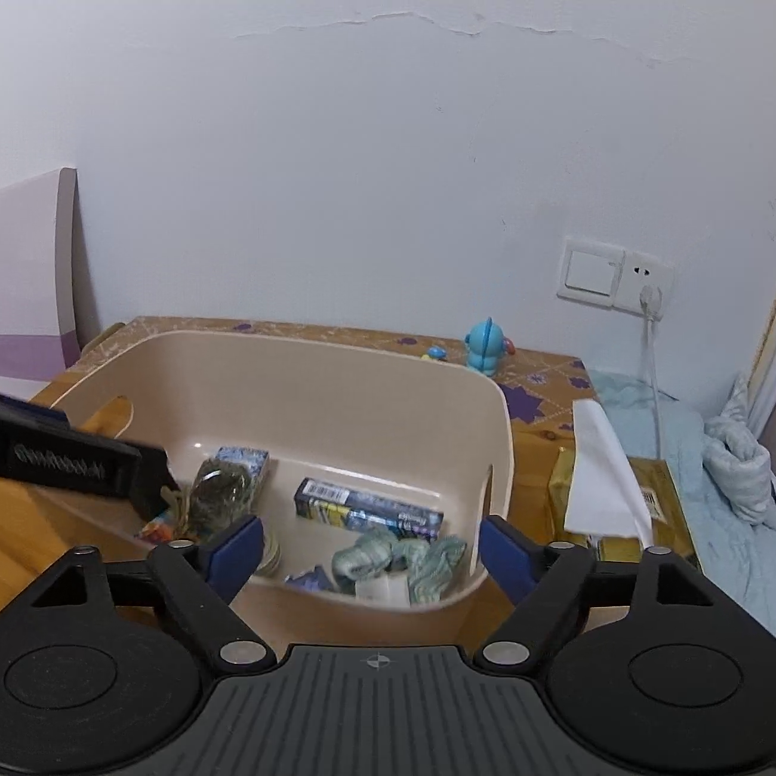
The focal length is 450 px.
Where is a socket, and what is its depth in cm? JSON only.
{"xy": [641, 270], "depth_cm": 51.8}
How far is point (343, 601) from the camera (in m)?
0.155
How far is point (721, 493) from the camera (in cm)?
44.9
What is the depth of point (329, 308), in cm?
63.6
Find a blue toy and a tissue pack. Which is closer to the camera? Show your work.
Blue toy: pixel (486, 341), depth ≈ 51.6 cm
Tissue pack: pixel (671, 532), depth ≈ 24.5 cm
Depths: 24.5 < 51.6
Closer: tissue pack
